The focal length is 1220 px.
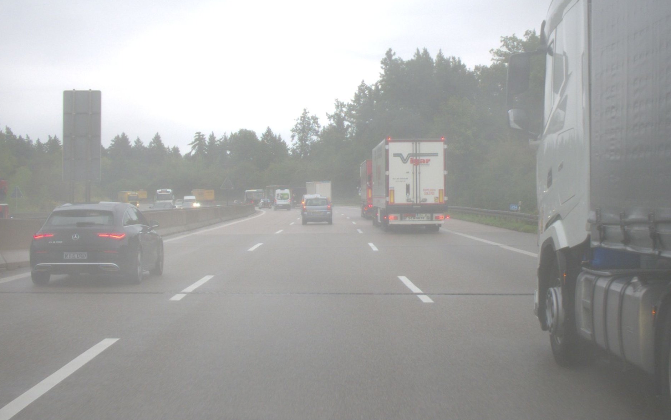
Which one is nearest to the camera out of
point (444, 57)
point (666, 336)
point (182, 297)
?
point (666, 336)

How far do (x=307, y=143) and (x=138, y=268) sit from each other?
31.9 metres

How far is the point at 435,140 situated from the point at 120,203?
32510mm

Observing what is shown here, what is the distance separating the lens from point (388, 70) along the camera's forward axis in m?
50.2

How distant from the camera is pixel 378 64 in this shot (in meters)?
50.2

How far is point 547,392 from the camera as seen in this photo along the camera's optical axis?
9.56m

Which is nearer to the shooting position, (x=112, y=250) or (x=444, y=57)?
(x=112, y=250)

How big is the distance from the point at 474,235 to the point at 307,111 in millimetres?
8534

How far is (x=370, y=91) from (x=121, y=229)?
106 feet

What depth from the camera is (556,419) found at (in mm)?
8356

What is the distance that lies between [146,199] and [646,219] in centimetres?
1220

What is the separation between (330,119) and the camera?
166ft

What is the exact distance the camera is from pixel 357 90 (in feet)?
164

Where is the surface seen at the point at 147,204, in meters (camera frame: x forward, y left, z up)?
(18.67, 2.88, 0.09)

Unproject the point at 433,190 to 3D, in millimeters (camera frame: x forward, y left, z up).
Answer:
(50370, -4027, 780)

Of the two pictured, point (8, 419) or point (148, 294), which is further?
point (148, 294)

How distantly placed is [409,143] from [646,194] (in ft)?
141

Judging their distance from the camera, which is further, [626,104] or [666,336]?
[626,104]

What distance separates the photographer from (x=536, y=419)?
8.31 metres

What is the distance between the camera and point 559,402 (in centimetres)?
919

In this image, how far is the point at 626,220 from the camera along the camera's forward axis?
846 centimetres

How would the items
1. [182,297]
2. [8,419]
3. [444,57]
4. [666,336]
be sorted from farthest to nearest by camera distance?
[444,57] → [182,297] → [8,419] → [666,336]

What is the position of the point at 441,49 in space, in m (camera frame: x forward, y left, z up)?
(50.01, -4.35, 6.53)
